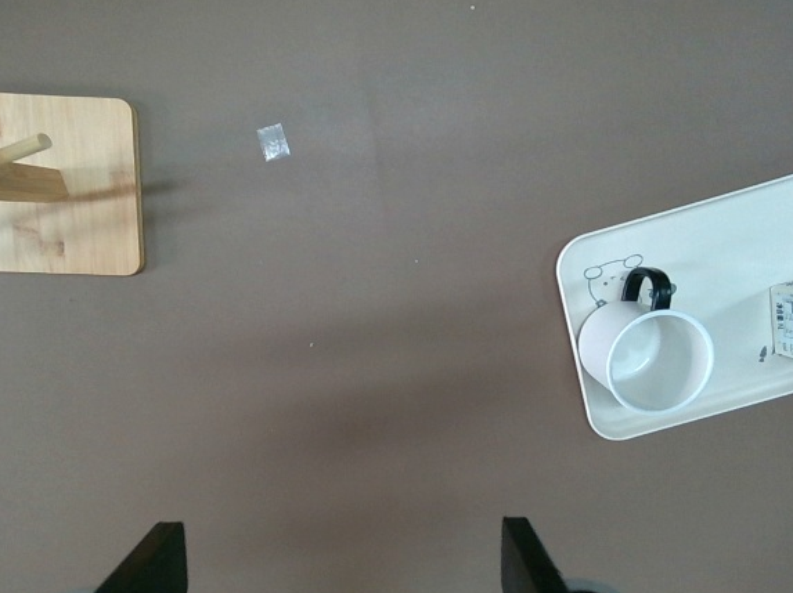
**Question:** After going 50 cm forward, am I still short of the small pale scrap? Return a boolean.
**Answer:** False

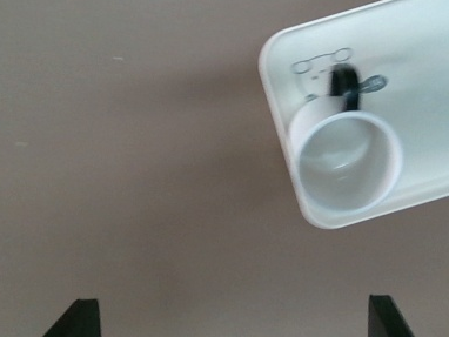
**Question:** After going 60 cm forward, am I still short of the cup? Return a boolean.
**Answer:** False

